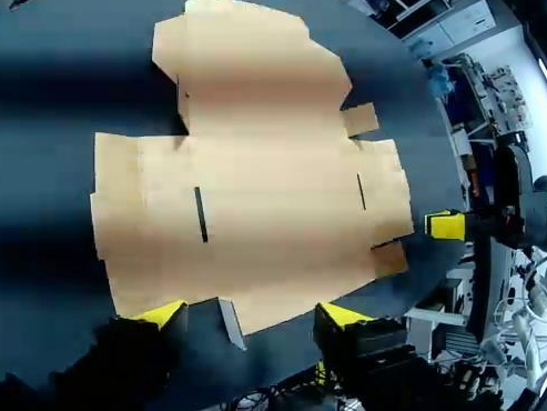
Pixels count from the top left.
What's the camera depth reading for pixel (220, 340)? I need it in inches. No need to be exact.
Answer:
7 inches
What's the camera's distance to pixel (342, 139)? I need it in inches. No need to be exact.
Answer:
11 inches
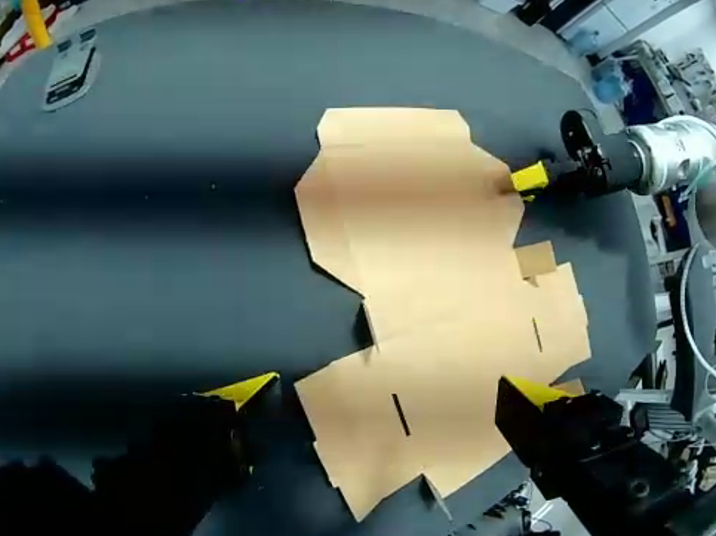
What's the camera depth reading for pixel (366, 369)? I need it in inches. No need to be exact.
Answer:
10 inches
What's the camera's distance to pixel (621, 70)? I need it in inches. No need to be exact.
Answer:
84 inches
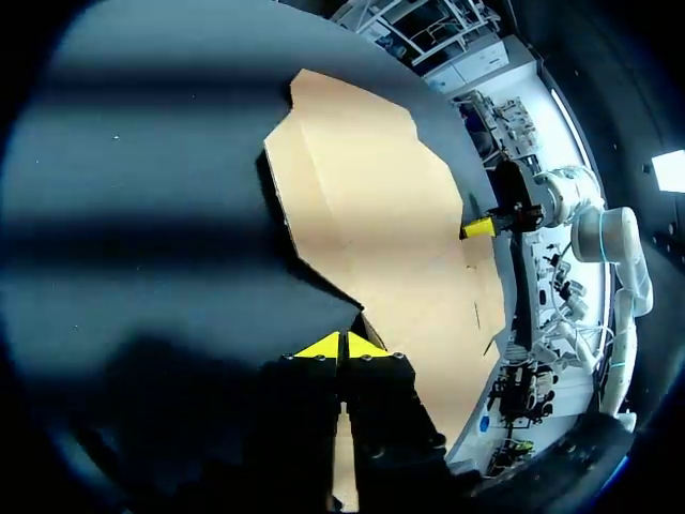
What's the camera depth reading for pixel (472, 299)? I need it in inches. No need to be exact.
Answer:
10 inches
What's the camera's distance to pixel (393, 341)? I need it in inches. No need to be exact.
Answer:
5 inches
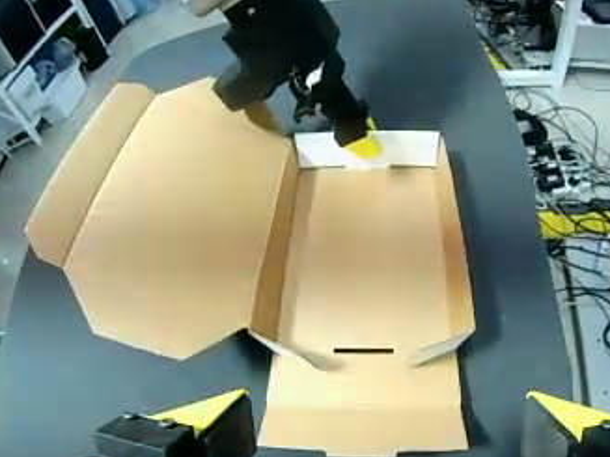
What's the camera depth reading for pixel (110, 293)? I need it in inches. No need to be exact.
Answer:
10 inches
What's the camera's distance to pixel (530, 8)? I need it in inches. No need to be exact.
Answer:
62 inches
